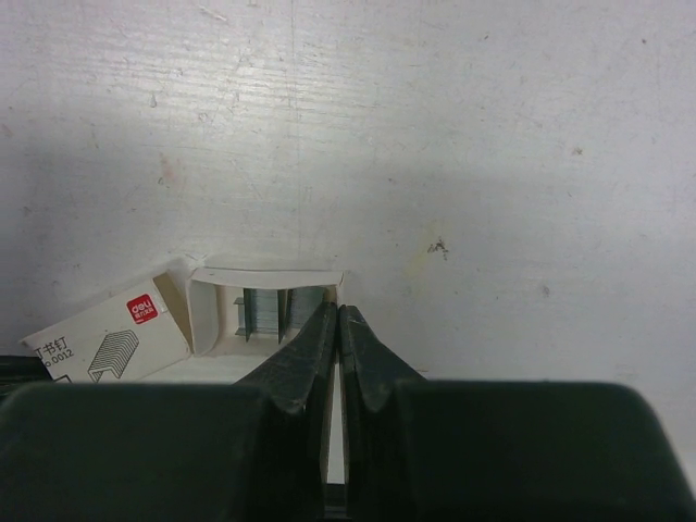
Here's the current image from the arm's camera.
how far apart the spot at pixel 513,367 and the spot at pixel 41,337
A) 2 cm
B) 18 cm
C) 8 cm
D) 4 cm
B) 18 cm
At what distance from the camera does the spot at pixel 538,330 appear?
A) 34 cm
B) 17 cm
B) 17 cm
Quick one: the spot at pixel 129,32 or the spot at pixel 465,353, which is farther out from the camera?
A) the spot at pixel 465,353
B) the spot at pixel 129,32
A) the spot at pixel 465,353
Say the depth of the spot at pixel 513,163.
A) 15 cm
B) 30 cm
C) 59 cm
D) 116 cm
A) 15 cm
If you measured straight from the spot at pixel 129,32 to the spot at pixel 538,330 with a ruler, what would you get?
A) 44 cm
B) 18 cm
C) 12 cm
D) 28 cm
B) 18 cm
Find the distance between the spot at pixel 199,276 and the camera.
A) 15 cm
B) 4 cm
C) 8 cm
A) 15 cm
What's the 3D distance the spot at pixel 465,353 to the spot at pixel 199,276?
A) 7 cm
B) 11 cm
B) 11 cm
